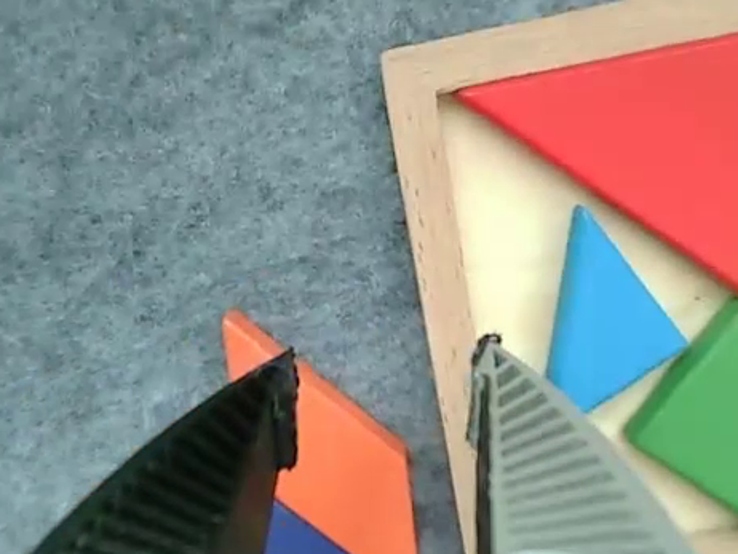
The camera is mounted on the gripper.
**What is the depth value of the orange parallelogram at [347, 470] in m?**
0.15m

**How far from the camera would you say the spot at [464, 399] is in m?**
0.15m

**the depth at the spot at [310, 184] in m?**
0.15m

